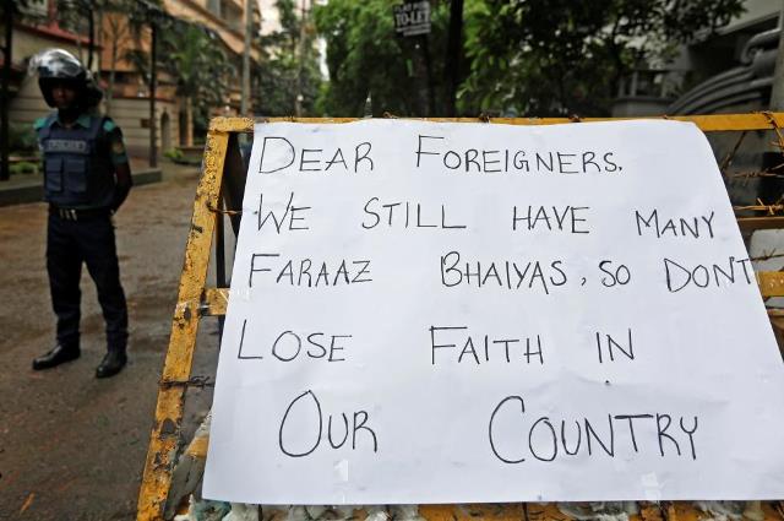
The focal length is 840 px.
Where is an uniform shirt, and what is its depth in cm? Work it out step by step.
Location: (103, 139)
Edge pixels: (38, 118), (128, 159)
Apparent size = sqrt((128 - 38)^2 + (159 - 118)^2) = 99 px
Real size ≈ 53.2 cm
Distance = focal length * real size / apparent size = 840 * 53.2 / 99 = 451.4 cm
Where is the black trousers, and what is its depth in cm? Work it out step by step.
Location: (70, 273)
Edge pixels: (74, 221), (109, 349)
Apparent size = sqrt((109 - 74)^2 + (349 - 221)^2) = 133 px
Real size ≈ 72.3 cm
Distance = focal length * real size / apparent size = 840 * 72.3 / 133 = 456.6 cm
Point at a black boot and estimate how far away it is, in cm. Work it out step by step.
Location: (56, 357)
Edge pixels: (33, 365), (79, 349)
Apparent size = sqrt((79 - 33)^2 + (365 - 349)^2) = 49 px
Real size ≈ 27.0 cm
Distance = focal length * real size / apparent size = 840 * 27.0 / 49 = 462.9 cm
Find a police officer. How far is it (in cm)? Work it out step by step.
Location: (80, 206)
Edge pixels: (70, 54), (97, 375)
Apparent size = sqrt((97 - 70)^2 + (375 - 54)^2) = 322 px
Real size ≈ 171.5 cm
Distance = focal length * real size / apparent size = 840 * 171.5 / 322 = 447.4 cm
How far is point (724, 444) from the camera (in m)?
2.514
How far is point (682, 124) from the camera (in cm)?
287.5
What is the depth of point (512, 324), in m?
2.607
